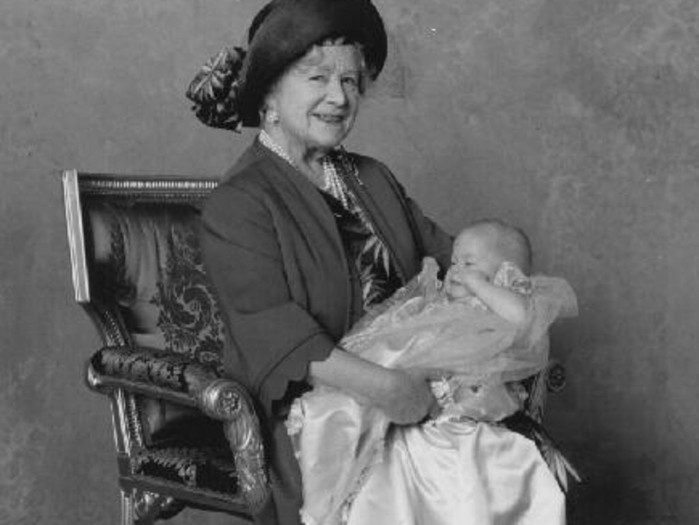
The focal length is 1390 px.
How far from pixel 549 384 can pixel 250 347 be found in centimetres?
73

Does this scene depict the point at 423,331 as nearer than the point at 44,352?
Yes

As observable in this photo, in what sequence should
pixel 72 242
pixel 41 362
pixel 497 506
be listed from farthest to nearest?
pixel 41 362
pixel 72 242
pixel 497 506

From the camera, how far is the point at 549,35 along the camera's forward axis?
177 inches

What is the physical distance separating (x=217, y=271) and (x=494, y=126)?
1.80 meters

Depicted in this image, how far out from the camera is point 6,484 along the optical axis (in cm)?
421

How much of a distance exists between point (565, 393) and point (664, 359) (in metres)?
0.34

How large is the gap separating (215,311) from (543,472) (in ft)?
3.36

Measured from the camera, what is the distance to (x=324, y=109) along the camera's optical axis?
120 inches

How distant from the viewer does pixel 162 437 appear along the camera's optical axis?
10.7ft

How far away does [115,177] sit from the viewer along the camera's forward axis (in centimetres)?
341

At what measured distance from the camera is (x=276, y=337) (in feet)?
9.24

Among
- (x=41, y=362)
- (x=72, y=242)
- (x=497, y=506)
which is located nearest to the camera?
(x=497, y=506)

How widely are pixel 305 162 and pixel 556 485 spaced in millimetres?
944

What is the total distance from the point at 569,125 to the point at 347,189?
153 centimetres

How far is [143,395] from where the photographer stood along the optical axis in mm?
3262

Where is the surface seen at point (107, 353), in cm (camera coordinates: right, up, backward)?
(-55, -21, -317)

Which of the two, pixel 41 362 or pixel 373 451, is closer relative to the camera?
pixel 373 451

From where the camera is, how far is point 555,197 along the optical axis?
14.9ft

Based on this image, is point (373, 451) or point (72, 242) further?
point (72, 242)

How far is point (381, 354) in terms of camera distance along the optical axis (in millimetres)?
2795

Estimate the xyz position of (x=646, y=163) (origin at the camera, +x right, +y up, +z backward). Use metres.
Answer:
(0.97, 0.32, -4.52)

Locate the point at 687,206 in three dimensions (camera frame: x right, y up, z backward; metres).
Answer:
(1.10, 0.18, -4.53)
